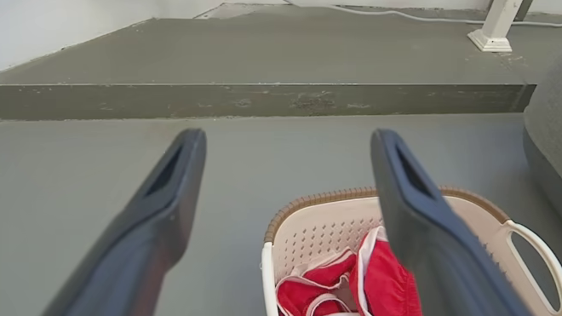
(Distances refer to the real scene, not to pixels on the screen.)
**Question:** How far is the spot at x=101, y=295 from the spot at x=292, y=167?
**Answer:** 25.3 inches

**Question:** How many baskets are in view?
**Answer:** There is one basket.

**Question:** Work out how far the spot at x=15, y=220 is from the low concrete step located at x=256, y=56.
**Answer:** 19.4 inches

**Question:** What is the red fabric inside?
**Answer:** The light-coloured plastic basket.

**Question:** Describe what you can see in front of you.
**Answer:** A light-coloured plastic basket with a brown rim sits on a grey floor, holding red fabric with white trim. Behind it is a low grey step or ledge with worn edges, with a white post foot and a pale cable on top. The two dark fingers of your gripper reach into the view from below.

**Question:** Find the distance between the spot at x=207, y=294 and the spot at x=475, y=281.
**Answer:** 20.2 inches

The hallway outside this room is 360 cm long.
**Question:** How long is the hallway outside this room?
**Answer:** The hallway outside this room is 360 cm long.

